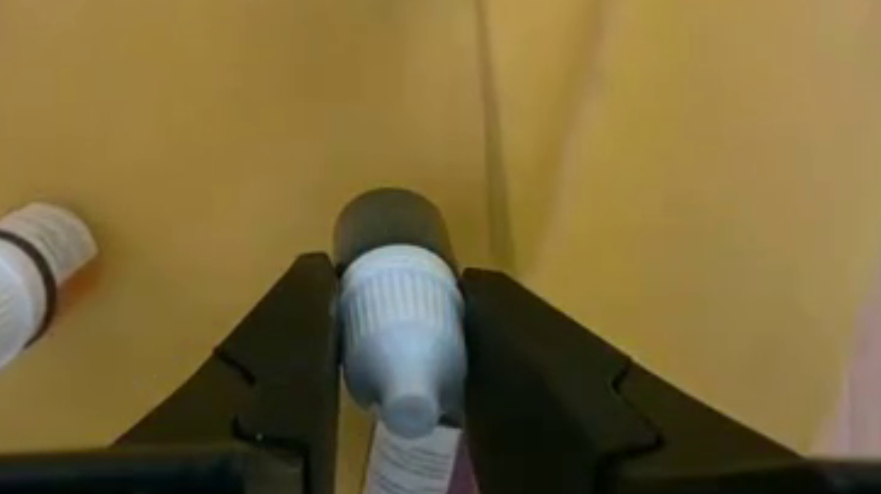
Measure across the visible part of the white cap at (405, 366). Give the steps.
True span ≈ 2.3 cm
Edge pixels: (400, 246), (408, 435)
Span in the image = sqrt((408 - 400)^2 + (435 - 246)^2) = 189 px
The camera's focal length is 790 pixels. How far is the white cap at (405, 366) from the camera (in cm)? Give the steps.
Distance from the camera = focal length * true span / span in the image = 790 * 2.3 / 189 = 9.6 cm
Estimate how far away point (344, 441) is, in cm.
13.9
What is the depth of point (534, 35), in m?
0.130
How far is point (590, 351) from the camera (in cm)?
7.7
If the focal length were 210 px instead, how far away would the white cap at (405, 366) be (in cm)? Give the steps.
Distance from the camera = focal length * true span / span in the image = 210 * 2.3 / 189 = 2.6 cm
